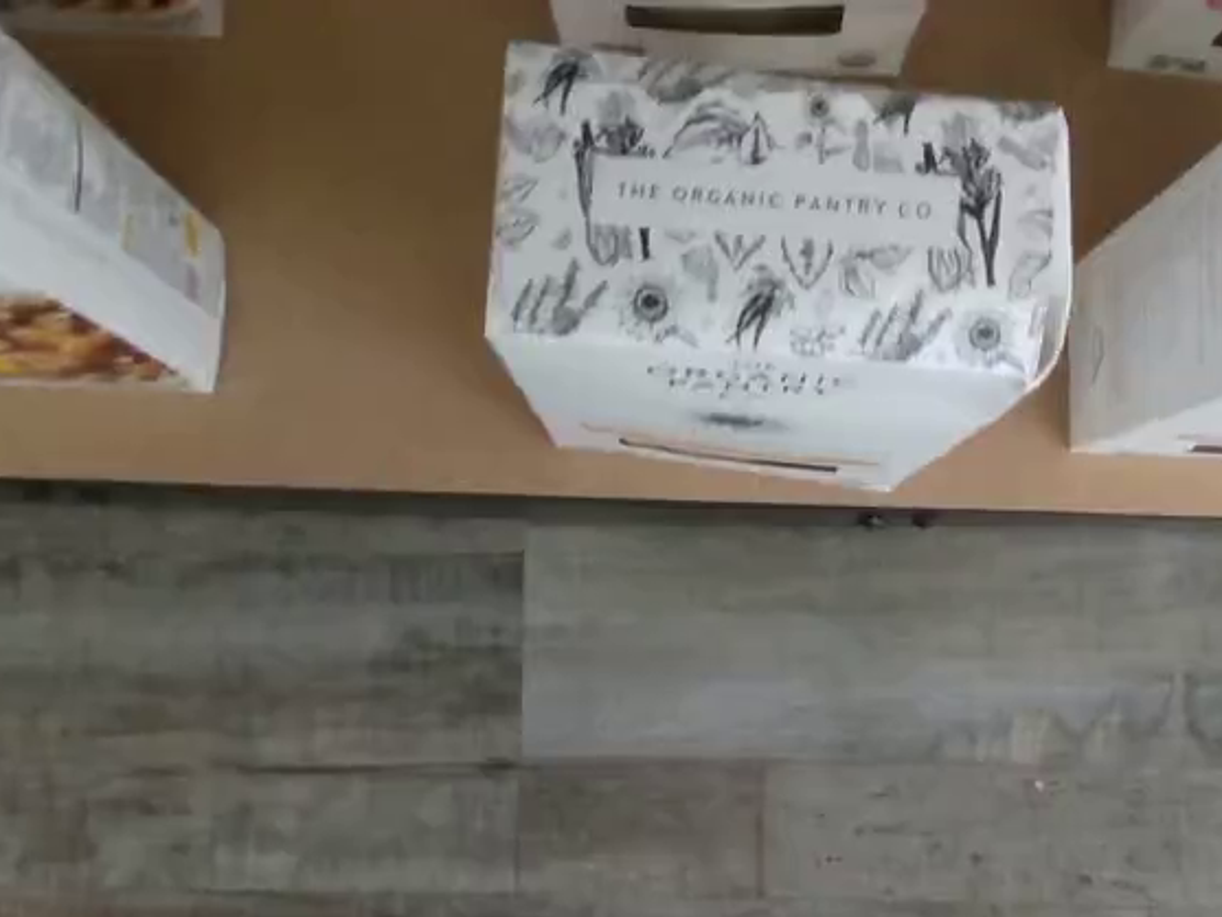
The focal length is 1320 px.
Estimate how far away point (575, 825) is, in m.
0.526
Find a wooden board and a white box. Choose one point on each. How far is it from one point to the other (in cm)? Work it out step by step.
Wooden board: pixel (332, 132), depth ≈ 47.1 cm
White box: pixel (760, 273), depth ≈ 27.8 cm
Offset in the image plane ≈ 16.3 cm
Depth offset = 47.1 − 27.8 = 19.3 cm
Total distance = √(offset in the image plane² + depth offset²) = √(16.3² + 19.3²) = 25.3 cm
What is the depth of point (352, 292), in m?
0.467
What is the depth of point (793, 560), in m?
0.532
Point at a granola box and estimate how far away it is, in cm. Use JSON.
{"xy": [73, 268], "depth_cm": 34.9}
